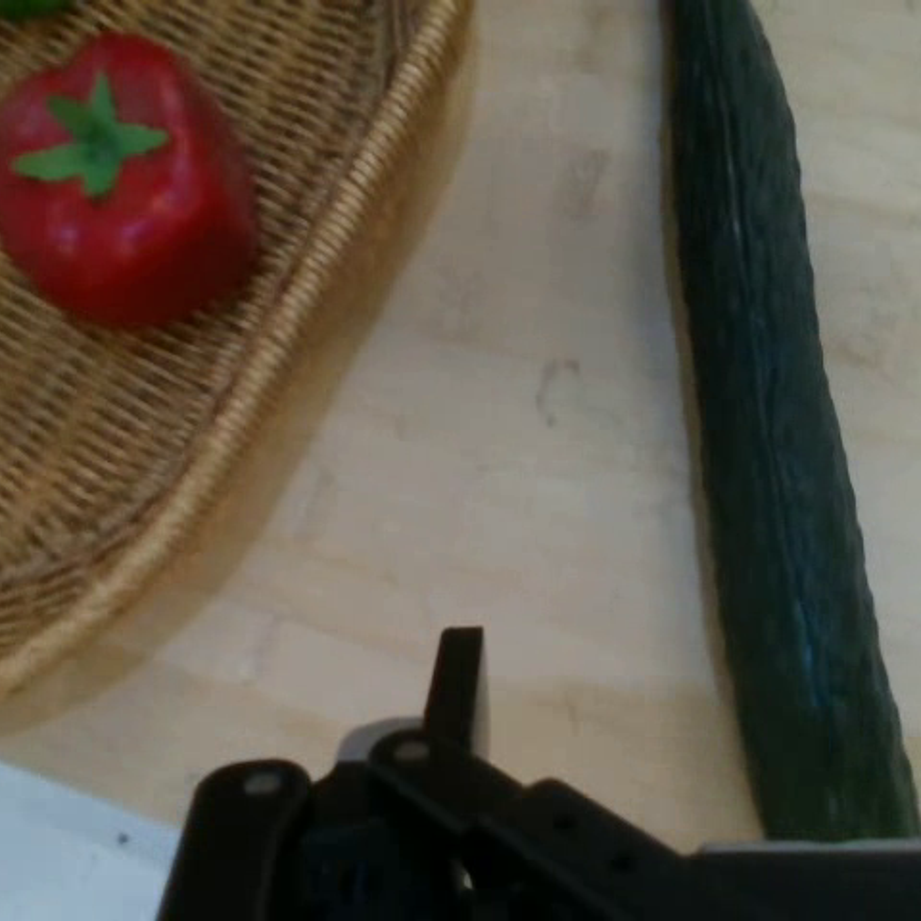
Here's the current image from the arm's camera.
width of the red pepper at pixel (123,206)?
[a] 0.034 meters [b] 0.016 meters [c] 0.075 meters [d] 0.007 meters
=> [c]
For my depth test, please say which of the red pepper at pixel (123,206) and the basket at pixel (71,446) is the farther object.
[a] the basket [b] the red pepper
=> [a]
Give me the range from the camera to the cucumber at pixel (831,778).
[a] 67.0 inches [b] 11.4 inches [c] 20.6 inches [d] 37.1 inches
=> [b]
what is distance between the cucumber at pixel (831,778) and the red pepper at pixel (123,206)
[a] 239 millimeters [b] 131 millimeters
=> [a]
